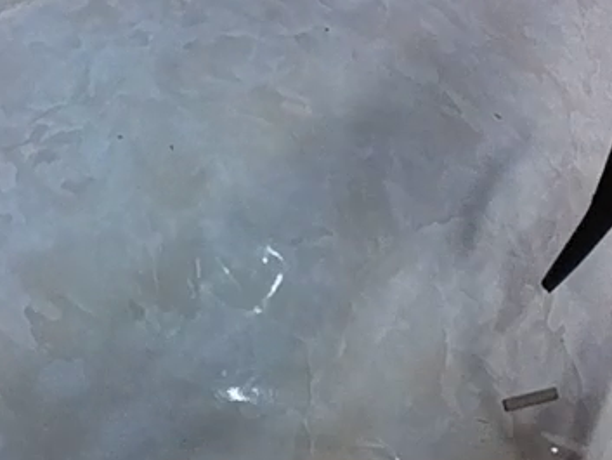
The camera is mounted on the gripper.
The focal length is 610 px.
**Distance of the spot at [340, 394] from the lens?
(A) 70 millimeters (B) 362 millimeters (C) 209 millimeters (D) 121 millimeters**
C

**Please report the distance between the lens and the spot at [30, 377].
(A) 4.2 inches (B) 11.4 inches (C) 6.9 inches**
C

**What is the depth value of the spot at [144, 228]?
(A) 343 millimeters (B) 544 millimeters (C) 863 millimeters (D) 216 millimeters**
D

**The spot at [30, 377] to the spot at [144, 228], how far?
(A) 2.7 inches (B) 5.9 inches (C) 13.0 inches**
A

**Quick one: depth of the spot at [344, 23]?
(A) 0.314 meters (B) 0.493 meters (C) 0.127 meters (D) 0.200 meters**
A

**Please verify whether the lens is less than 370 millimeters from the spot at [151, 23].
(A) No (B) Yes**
B

